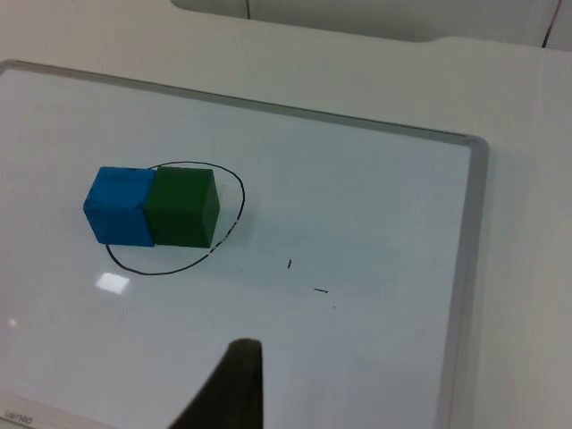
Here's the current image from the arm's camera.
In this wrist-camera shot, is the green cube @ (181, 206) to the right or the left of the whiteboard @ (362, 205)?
left

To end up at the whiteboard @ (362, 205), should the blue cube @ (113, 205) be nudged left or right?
right

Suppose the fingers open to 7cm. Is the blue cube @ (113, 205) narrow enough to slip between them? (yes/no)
yes

